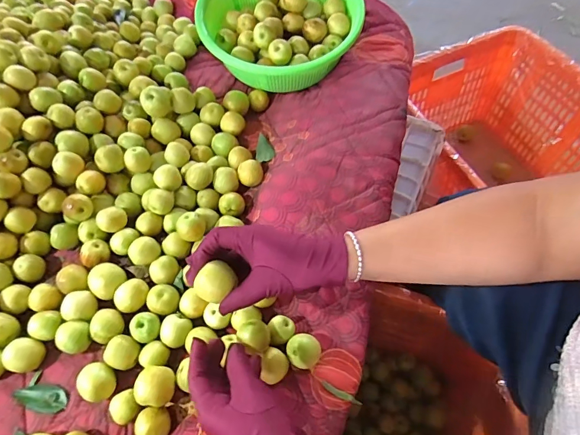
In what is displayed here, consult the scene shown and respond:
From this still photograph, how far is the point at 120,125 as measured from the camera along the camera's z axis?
1.994 feet

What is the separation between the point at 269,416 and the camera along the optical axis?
0.31m

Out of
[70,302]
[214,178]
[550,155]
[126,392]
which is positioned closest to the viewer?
[126,392]

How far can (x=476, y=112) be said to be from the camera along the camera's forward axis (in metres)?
1.11

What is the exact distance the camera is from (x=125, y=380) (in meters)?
0.44

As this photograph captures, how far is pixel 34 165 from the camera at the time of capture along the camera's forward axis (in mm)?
543

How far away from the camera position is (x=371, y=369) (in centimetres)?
76.3

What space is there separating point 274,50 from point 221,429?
53.1cm

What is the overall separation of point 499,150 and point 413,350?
66.8 cm

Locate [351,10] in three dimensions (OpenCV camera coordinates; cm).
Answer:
(10.8, -36.5, 68.2)

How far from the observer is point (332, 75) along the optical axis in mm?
638

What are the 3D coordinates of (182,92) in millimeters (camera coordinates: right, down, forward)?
(-170, -199, 615)

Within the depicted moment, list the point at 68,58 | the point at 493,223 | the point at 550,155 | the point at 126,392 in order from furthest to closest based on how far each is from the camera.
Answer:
the point at 550,155, the point at 68,58, the point at 126,392, the point at 493,223

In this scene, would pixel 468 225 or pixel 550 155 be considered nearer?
pixel 468 225

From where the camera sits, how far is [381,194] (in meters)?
0.52

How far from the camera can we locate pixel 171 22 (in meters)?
0.81

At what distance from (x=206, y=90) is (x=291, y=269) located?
412mm

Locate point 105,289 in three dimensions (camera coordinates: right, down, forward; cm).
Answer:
(-22.9, 8.9, 48.0)

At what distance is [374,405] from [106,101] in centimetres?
70.8

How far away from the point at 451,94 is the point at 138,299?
0.93m

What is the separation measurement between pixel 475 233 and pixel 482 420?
0.40 meters

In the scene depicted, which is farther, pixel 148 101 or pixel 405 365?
pixel 405 365

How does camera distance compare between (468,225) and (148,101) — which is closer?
(468,225)
